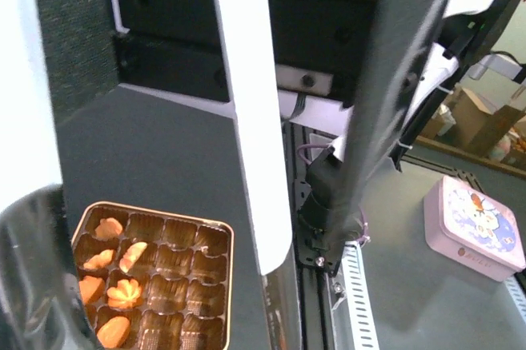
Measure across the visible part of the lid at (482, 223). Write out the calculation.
Physical size ≈ 19.0 cm
Edge pixels: (441, 201), (521, 245)
Size in pixels = sqrt((521 - 441)^2 + (245 - 201)^2) = 91 px
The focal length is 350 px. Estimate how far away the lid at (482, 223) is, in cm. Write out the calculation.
Distance = focal length * physical size / size in pixels = 350 * 19.0 / 91 = 73.1 cm
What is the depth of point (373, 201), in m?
0.733
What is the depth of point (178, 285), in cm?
42.2
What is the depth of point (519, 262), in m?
0.674
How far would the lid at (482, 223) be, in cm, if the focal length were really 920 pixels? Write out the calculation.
Distance = focal length * physical size / size in pixels = 920 * 19.0 / 91 = 192.1 cm
